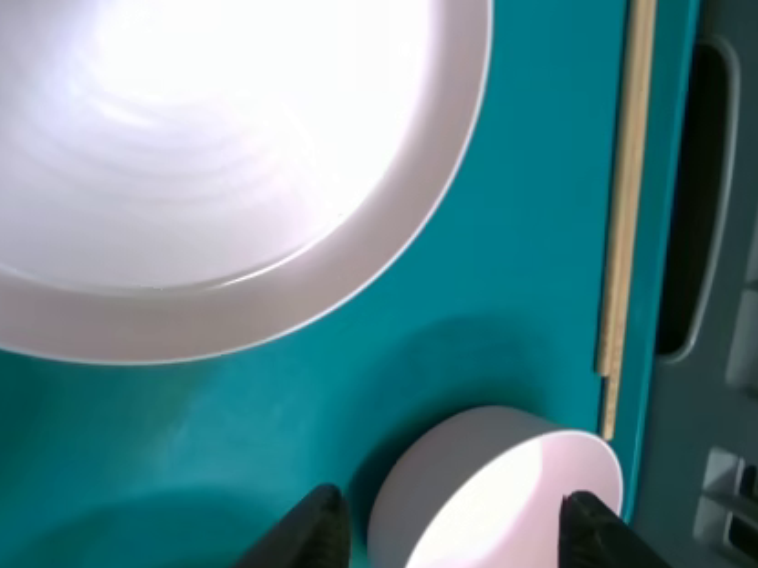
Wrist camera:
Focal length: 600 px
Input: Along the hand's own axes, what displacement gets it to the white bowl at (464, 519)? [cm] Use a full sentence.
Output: The TCP reaches the white bowl at (464, 519) after a tool-frame translation of 0.4cm right, 14.5cm down and 13.9cm forward.
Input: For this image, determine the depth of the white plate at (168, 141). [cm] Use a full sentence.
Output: The distance between the lens and the white plate at (168, 141) is 16.3cm.
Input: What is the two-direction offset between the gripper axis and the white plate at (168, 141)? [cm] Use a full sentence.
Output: The gripper is lined up with the white plate at (168, 141) once it moves 7.9cm left and 4.1cm up.
